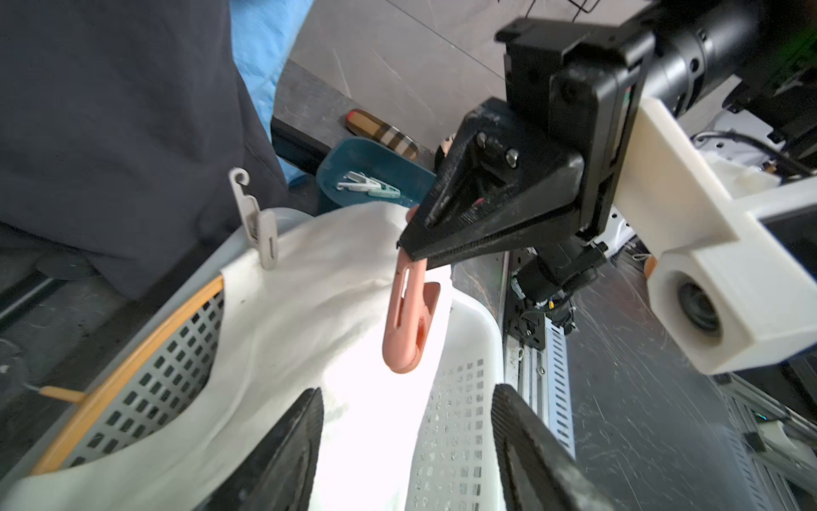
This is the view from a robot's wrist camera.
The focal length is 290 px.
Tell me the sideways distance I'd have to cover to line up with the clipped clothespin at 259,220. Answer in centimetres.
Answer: Approximately 10.4 cm left.
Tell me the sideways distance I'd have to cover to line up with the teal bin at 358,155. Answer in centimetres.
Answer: Approximately 8.2 cm left.
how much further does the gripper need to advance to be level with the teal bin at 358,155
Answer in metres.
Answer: Close to 0.430 m.
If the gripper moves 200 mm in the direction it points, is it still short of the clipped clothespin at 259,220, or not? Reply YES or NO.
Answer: NO
